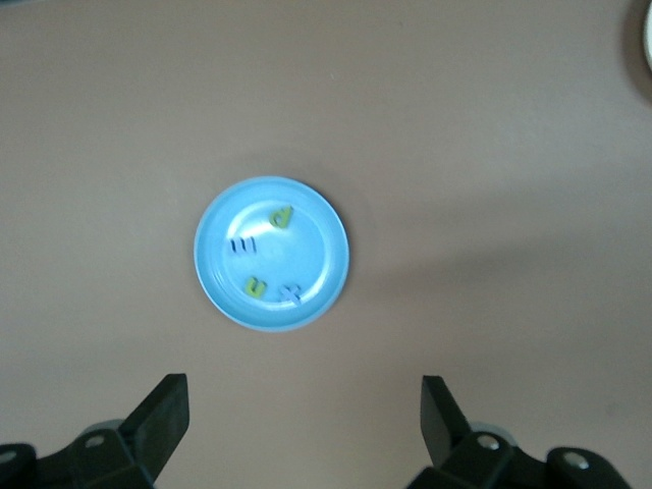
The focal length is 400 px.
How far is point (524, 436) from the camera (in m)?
0.562
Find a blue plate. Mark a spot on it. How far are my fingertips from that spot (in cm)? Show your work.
Where the fingertips would meet: pixel (304, 398), depth: about 16.4 cm
Blue plate: pixel (270, 239), depth: about 53.1 cm
Forward = object depth - fingertip depth = 53.1 - 16.4 = 36.7 cm
Right of the fingertips: about -6.8 cm
Down from the fingertips: about -7.4 cm
Distance = sqrt(forward^2 + right^2 + down^2) = sqrt(36.7^2 + (-6.8)^2 + (-7.4)^2) = 38.1 cm
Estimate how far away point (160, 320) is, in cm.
54.9
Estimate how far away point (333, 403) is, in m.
0.559
